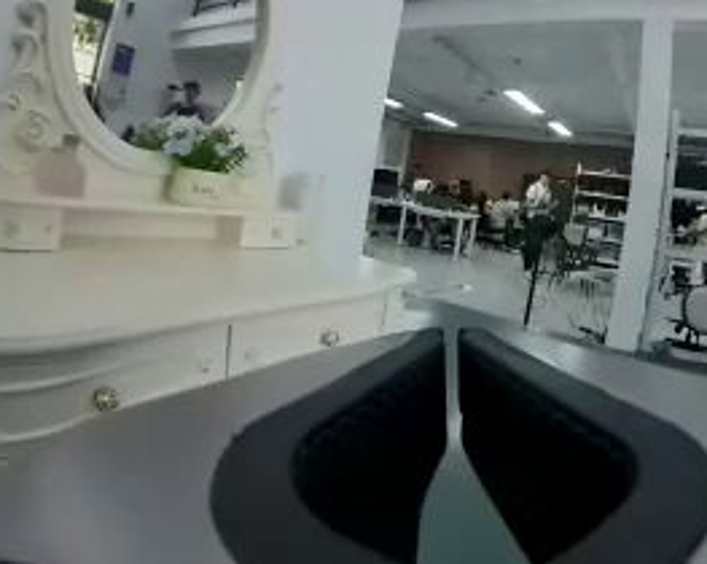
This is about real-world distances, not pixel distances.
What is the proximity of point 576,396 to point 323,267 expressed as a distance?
2.832 feet

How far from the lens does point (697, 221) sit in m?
2.46

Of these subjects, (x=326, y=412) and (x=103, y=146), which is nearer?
(x=326, y=412)

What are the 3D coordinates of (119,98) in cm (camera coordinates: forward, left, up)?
(74.2, 49.1, 33.1)

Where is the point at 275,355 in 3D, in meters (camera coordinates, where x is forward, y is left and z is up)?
(0.733, 0.131, -0.126)

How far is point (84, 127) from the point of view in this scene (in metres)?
0.70

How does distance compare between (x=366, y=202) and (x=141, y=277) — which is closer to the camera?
(x=141, y=277)

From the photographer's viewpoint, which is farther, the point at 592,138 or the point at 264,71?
the point at 592,138

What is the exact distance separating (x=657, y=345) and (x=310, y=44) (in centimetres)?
309.2

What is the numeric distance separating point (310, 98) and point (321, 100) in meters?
0.05

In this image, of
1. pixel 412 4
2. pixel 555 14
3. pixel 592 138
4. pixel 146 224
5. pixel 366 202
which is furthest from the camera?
pixel 592 138

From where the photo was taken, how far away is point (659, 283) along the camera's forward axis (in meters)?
2.31

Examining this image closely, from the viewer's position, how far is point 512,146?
5.07 m

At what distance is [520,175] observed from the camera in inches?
199.85

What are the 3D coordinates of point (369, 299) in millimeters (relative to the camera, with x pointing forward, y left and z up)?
(853, -32, -36)

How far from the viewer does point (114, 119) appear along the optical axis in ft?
2.46

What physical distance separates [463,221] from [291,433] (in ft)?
18.55

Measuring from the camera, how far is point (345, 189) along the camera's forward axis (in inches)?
52.72

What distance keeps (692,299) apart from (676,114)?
2.83 meters

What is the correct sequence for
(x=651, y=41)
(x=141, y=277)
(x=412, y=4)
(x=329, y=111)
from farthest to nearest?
(x=412, y=4) > (x=651, y=41) > (x=329, y=111) > (x=141, y=277)

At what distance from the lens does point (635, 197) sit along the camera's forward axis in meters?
2.22

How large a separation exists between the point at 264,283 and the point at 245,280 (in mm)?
34

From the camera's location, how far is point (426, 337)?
0.358ft
